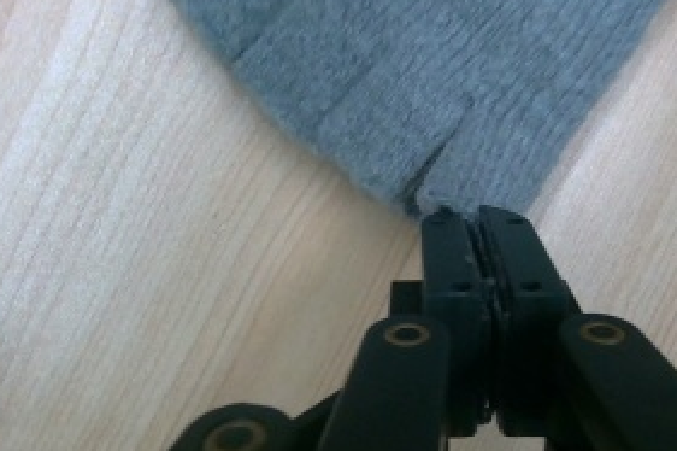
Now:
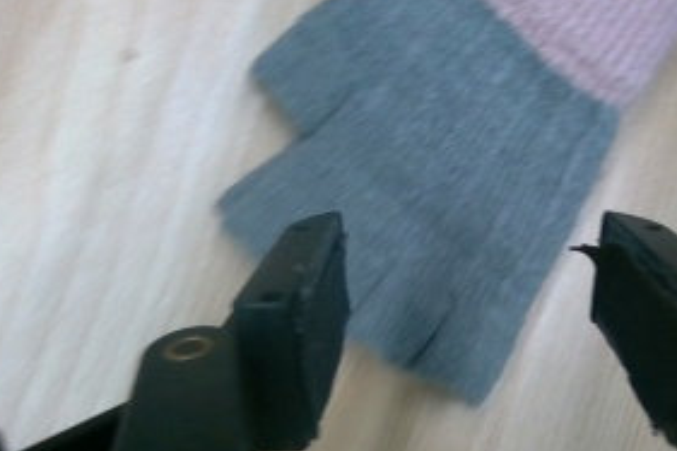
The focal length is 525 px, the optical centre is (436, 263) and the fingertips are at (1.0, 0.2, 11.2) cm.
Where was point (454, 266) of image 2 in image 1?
[472, 62]
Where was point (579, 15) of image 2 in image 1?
out of view
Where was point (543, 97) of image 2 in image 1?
out of view
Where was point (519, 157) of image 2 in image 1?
out of view
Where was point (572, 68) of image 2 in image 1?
out of view
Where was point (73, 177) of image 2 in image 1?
out of view
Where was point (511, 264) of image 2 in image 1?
[551, 73]
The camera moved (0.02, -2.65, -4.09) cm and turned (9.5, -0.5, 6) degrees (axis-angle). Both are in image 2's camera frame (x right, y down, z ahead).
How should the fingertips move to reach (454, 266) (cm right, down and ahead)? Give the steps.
Match in image 1: (472, 62)
Lens distortion: small
Corrected for the turn = (472, 62) rotated by (-9.5, 0.5, -6) degrees = (459, 154)
Disparity in y = 154 - 266 = -112 px
Pixels from centre = 154 - 263 = -109 px
Depth = (focal length · move down - pixels from centre · move ahead) / disparity = (525 · (-2.65) - (-109) · (-4.09)) / (-112) = (-1391.25 - 445.81) / (-112) = -1837.06 / (-112) = 16.4 cm
Right of the camera = (x - centre x) · depth / focal length = (454 - 436) · 16.4 / 525 = 0.6 cm
Down from the camera = (y - centre y) · depth / focal length = (266 - 263) · 16.4 / 525 = 0.1 cm
Offset = (right, down, depth) - fingertips = (0.6, 0.1, 16.4) - (1.0, 0.2, 11.2) = (-0.4, -0.1, 5.2) cm
Between the fingers? no
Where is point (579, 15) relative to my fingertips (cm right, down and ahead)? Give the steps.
Match in image 1: out of view, so can't triangulate
Depth ≈ 17.0 cm
Right of the camera = (x - centre x) · depth / focal length = (579 - 436) · 17.0 / 525 = 4.6 cm
Down from the camera = (y - centre y) · depth / focal length = (15 - 263) · 17.0 / 525 = -8.0 cm
Offset = (right, down, depth) - fingertips = (4.6, -8.0, 17.0) - (1.0, 0.2, 11.2) = (3.6, -8.2, 5.8) cm
Between the fingers? no
